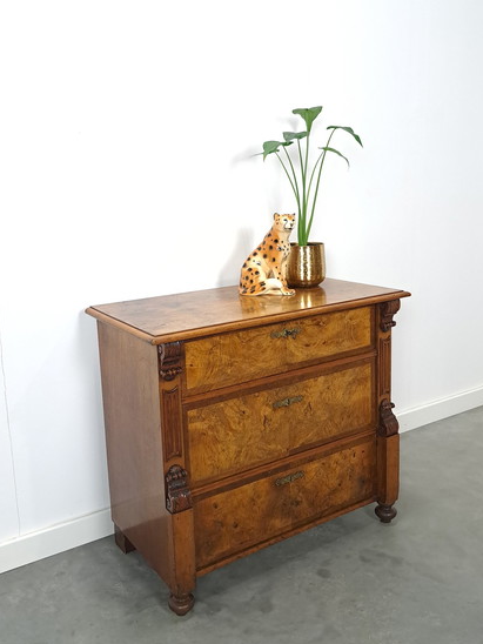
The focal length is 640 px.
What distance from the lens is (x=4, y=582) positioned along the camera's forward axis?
198 centimetres

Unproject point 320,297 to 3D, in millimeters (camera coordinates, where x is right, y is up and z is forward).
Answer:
(252, 78, 2053)

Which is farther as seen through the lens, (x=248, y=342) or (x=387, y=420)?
(x=387, y=420)

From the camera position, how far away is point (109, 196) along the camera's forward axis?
203 cm

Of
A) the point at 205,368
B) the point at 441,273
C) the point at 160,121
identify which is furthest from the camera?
the point at 441,273

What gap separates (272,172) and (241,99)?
0.29 metres

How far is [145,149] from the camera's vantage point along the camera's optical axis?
2070mm

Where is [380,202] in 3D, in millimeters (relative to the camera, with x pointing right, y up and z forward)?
(598, 515, 2745)

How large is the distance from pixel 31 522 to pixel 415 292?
1886mm

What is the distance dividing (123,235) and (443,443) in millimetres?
1727

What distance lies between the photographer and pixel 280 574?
79.0 inches

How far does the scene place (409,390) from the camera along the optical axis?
9.94 feet

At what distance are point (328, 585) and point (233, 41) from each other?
180 centimetres

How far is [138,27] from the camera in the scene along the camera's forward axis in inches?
78.2

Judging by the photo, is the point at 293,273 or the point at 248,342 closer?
the point at 248,342

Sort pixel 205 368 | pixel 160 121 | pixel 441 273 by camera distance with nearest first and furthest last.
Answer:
pixel 205 368 < pixel 160 121 < pixel 441 273

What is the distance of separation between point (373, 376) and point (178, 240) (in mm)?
808

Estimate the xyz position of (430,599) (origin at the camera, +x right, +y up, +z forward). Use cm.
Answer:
(54, -79, 187)

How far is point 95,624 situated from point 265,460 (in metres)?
0.64

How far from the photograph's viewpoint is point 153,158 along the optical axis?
2.09 meters

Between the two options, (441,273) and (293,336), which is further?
(441,273)

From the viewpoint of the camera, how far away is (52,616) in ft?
6.00

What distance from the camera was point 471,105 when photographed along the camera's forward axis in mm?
2986
